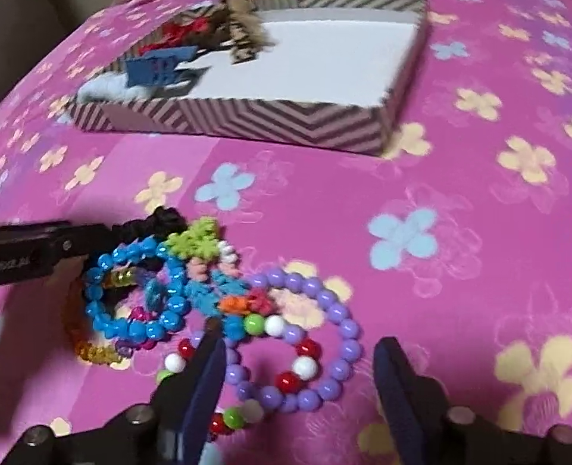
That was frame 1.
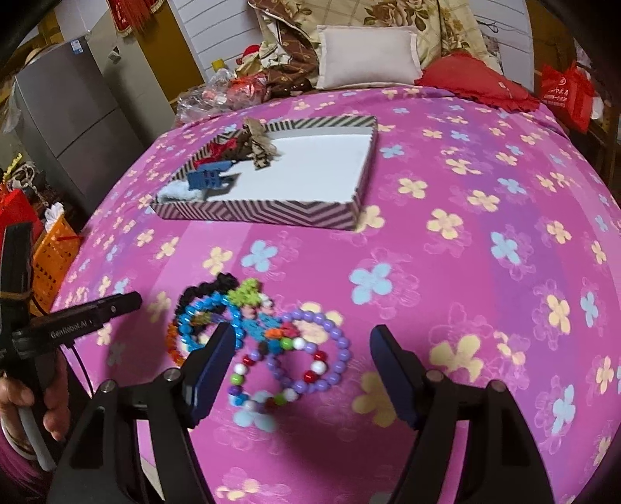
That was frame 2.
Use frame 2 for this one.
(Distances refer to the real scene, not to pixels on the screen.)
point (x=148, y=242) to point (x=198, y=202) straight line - 14 cm
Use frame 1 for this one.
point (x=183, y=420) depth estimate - 7 cm
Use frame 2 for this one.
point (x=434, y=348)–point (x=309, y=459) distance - 12 cm
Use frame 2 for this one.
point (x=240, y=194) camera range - 32 cm
